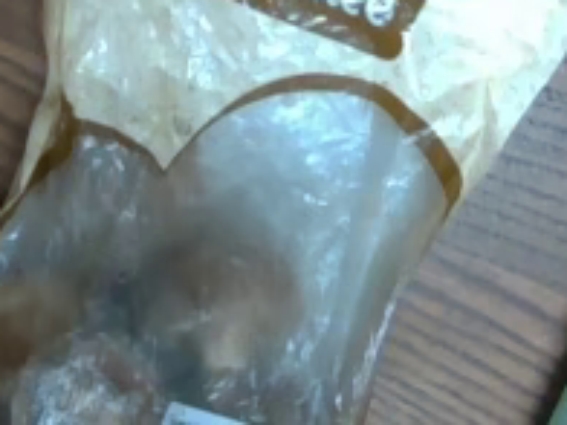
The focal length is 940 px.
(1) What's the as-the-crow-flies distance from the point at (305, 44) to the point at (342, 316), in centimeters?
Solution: approx. 7.3 cm
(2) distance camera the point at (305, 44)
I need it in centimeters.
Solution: approx. 25.0 cm
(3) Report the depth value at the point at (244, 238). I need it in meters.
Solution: approx. 0.245 m
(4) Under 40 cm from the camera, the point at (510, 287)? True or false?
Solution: true
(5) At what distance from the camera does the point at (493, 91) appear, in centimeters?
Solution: approx. 26.3 cm
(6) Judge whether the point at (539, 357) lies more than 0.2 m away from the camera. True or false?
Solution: true
